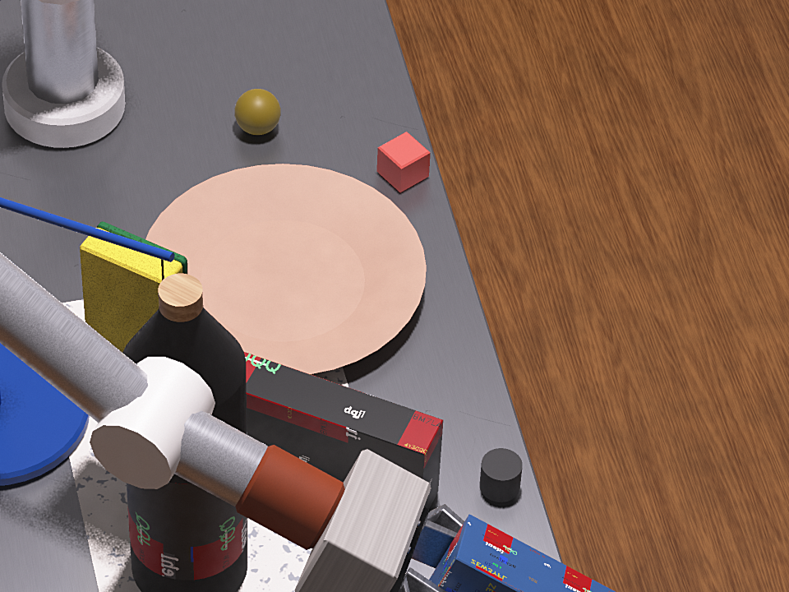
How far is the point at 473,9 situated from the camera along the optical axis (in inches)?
141.73

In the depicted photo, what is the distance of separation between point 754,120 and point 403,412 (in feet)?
4.699

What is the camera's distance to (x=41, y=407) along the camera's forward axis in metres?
2.241

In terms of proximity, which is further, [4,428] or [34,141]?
[34,141]

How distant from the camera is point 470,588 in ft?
5.759

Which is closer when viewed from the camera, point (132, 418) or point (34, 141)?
point (132, 418)

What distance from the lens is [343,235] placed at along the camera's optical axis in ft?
7.829

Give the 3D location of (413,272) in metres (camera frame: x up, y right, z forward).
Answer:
(0.019, 0.016, 2.344)

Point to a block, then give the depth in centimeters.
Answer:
(403, 162), 240.9 centimeters

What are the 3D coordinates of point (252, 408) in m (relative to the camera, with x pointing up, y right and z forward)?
(-0.085, -0.108, 2.170)

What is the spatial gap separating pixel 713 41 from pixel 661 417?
61.9 centimetres

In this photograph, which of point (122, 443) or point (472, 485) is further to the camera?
point (472, 485)

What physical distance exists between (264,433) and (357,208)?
283mm

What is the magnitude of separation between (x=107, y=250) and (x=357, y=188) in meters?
0.404

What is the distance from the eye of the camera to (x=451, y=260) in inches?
93.70

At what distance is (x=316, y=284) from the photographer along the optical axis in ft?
7.711

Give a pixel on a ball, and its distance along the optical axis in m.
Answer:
[257,112], 2.441 m

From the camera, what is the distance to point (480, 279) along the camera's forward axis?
3.294 meters

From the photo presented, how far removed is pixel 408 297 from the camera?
7.631 ft
